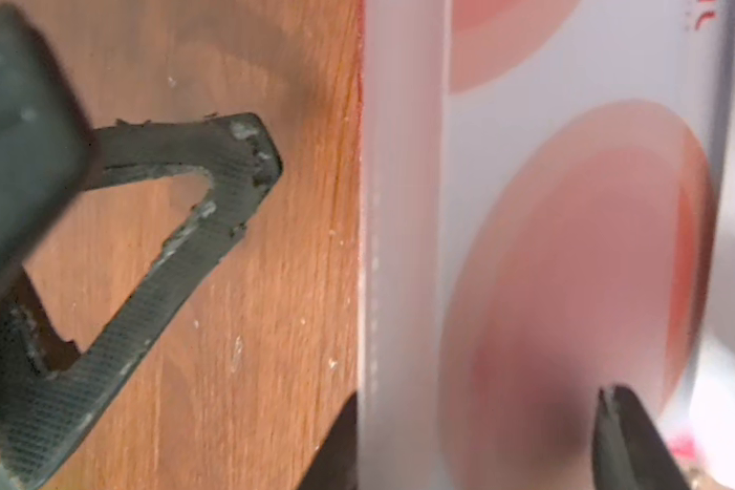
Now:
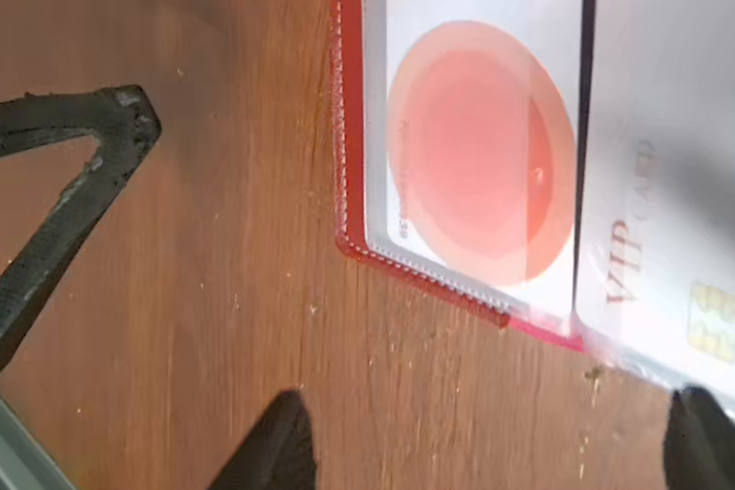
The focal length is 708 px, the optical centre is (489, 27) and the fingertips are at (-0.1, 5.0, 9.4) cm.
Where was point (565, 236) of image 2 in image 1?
[680, 325]
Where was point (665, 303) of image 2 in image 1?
out of view
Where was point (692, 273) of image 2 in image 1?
out of view
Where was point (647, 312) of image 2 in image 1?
out of view
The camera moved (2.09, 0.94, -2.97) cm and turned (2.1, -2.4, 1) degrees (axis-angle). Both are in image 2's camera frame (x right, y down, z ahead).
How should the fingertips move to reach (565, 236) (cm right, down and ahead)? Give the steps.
In image 1: (680, 325)
Lens distortion: small
Without the rotation = (680, 325) rotated by (-2.1, 2.4, -1) degrees = (721, 356)
Shift in x = 721 - 565 = 156 px
Pixels from centre = 721 - 489 = 232 px
Depth = (focal length × move right - pixels from centre × move ahead) / shift = (708 × 2.09 - 232 × (-2.97)) / 156 = (1479.72 - (-689.04)) / 156 = 2168.76 / 156 = 13.9 cm
Right of the camera ≈ 1.5 cm
Down from the camera ≈ 3.9 cm
Offset = (right, down, depth) - fingertips = (1.5, 3.9, 13.9) - (-0.1, 5.0, 9.4) = (1.6, -1.1, 4.5) cm
Is that point where the fingertips would close? no
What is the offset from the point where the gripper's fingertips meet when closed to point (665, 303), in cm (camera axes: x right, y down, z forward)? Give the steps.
In image 1: out of view, so can't triangulate
Depth by eye ≈ 12.5 cm
Right of the camera ≈ 3.1 cm
Down from the camera ≈ 4.6 cm
Offset = (right, down, depth) - fingertips = (3.1, 4.6, 12.5) - (-0.1, 5.0, 9.4) = (3.2, -0.4, 3.1) cm
Is that point where the fingertips would close? no
